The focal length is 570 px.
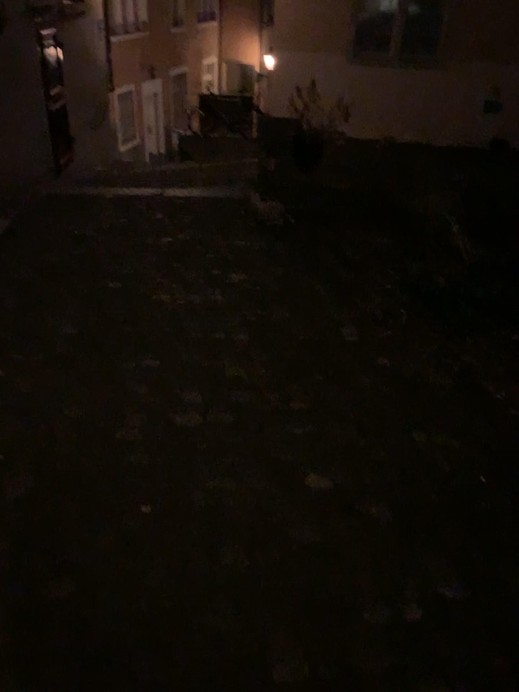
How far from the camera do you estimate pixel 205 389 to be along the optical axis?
94.3 inches

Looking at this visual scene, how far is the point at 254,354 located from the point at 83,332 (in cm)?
85

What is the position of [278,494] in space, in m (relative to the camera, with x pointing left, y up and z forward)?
(-0.06, -0.50, 1.84)

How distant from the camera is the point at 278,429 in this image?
7.10 feet

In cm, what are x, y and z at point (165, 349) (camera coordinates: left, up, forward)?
(44, -5, 270)

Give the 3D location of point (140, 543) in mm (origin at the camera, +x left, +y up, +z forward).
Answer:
(333, -579, 1620)

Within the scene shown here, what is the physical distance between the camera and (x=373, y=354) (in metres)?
2.78

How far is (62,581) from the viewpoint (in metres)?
1.49

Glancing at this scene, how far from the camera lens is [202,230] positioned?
4.57m

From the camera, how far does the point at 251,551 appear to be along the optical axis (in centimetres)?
162

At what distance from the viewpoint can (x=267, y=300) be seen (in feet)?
10.8

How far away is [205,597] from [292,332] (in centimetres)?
165

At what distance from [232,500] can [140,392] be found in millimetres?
730

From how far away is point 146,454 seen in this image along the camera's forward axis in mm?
1987

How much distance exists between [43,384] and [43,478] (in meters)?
0.61

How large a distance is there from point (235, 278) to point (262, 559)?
223cm

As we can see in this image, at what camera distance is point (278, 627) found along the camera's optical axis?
1.41 metres

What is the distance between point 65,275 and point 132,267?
42cm
